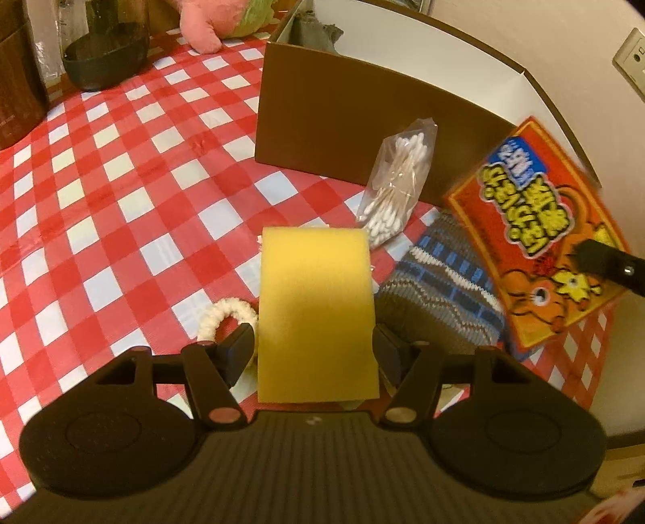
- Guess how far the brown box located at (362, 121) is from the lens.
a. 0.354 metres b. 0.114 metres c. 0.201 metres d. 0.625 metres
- c
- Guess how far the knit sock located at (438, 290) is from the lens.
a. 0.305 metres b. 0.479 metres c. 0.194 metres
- c
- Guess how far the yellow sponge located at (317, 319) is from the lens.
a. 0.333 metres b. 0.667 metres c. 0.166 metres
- c
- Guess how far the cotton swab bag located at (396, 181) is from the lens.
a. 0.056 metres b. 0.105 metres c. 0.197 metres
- c
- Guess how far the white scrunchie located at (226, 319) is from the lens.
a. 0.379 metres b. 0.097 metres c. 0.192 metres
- c
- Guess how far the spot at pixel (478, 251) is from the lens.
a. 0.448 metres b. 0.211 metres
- b
